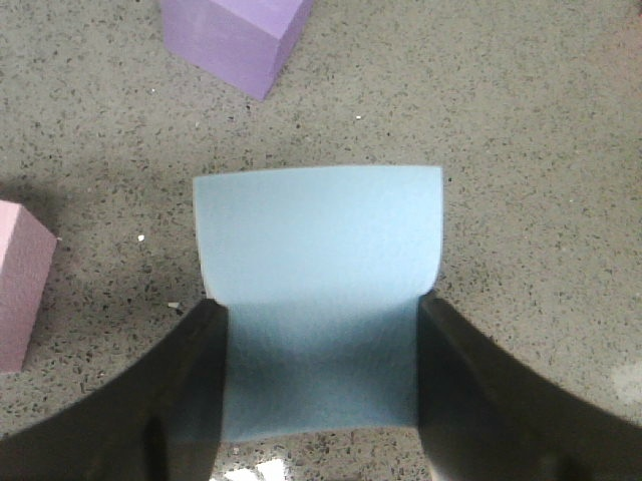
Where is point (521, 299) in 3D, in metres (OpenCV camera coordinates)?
(0.116, 0.047, 0.288)

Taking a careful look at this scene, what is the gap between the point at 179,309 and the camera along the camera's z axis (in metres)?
0.235

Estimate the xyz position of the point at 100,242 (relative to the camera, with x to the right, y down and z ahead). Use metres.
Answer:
(-0.105, 0.011, 0.234)

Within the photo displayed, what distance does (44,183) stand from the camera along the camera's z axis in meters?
0.234

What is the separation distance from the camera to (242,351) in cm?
11.1

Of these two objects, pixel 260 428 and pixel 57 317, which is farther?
pixel 57 317

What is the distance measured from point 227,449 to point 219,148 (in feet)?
0.483

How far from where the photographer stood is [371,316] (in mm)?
113

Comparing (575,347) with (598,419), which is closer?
(598,419)

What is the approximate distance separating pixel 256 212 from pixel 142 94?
17.9cm

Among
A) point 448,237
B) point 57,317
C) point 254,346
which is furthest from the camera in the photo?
point 448,237

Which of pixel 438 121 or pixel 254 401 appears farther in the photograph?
pixel 438 121

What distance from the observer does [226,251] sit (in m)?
0.111

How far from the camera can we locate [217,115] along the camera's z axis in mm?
267

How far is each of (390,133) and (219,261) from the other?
20.3cm

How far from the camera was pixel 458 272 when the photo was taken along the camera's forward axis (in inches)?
11.09

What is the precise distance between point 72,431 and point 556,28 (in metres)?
0.386

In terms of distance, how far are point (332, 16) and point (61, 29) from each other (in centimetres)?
15.1

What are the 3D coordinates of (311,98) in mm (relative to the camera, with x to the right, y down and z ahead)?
(-6, -69, 285)

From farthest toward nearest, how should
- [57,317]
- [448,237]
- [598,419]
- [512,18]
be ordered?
[512,18]
[448,237]
[57,317]
[598,419]

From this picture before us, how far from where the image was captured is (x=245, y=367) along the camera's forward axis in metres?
0.111

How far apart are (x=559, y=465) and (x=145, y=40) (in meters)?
0.272

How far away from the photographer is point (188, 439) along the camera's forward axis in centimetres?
8.6
